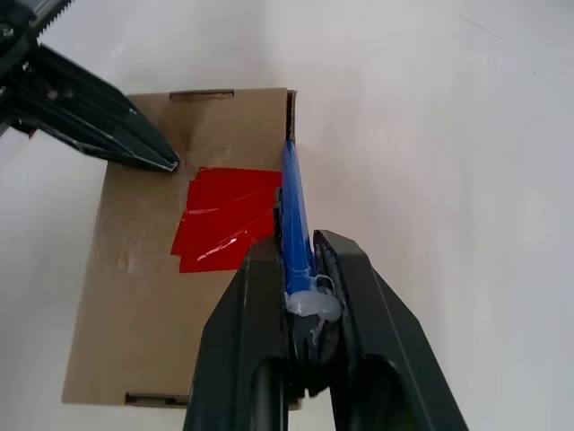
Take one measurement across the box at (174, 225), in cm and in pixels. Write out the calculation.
Real span ~ 14.0 cm
Edge pixels: (112, 404), (221, 91)
Span in the image = sqrt((221 - 112)**2 + (404 - 91)**2) = 331 px
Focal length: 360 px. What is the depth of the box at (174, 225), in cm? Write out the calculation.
Depth = focal length * real span / span in the image = 360 * 14.0 / 331 = 15.2 cm
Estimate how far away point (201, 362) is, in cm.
5.7
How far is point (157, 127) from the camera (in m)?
0.17
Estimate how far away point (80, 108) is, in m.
0.15
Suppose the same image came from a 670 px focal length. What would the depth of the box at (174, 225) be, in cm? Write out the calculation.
Depth = focal length * real span / span in the image = 670 * 14.0 / 331 = 28.3 cm
